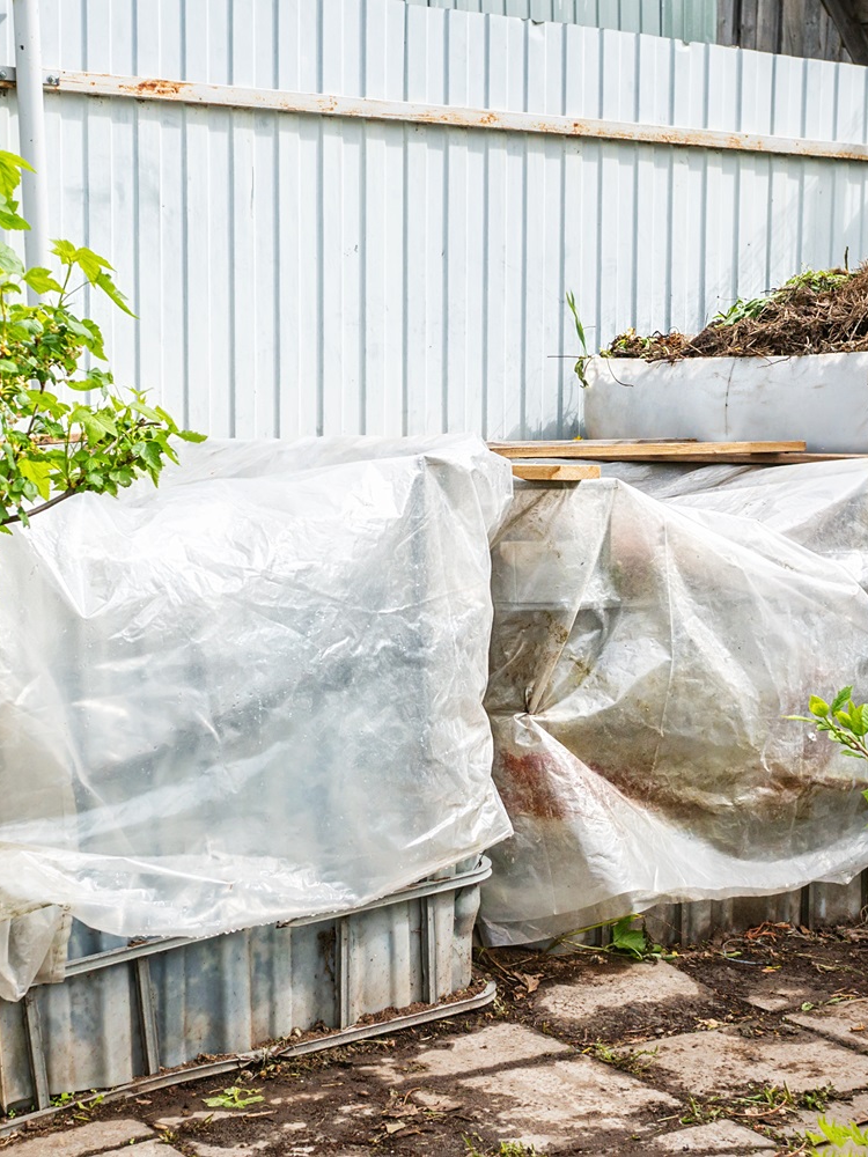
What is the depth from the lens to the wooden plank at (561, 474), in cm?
420.3
